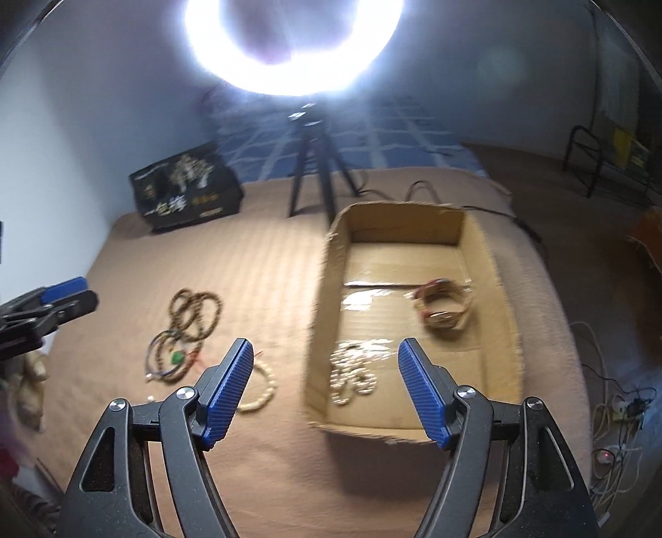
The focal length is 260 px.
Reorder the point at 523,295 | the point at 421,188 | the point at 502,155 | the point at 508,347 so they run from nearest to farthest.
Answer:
the point at 508,347 < the point at 523,295 < the point at 421,188 < the point at 502,155

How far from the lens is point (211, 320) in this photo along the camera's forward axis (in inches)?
12.15

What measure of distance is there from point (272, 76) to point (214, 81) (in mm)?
940

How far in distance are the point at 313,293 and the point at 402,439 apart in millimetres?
208

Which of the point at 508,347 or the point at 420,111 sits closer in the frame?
the point at 508,347

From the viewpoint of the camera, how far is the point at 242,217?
456 millimetres

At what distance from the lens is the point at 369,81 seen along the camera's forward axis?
1.088 meters

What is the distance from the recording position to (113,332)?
31.6 cm

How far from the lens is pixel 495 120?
112.8 cm

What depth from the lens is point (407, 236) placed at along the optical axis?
0.331 meters

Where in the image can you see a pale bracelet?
[261,387]

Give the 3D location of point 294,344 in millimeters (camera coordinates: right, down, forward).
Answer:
(-34, 75, 270)

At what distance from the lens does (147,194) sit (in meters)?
0.419

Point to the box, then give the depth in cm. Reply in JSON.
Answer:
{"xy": [480, 265], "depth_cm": 24.9}

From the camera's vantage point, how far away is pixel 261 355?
0.267m

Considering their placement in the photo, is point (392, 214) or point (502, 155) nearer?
point (392, 214)

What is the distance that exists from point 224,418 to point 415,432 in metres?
0.162

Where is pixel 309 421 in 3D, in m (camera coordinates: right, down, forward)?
(-0.012, 0.101, 0.156)

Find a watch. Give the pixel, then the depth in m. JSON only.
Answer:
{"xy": [445, 304], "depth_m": 0.265}

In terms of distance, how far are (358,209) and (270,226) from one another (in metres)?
0.172

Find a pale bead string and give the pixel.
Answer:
(351,375)
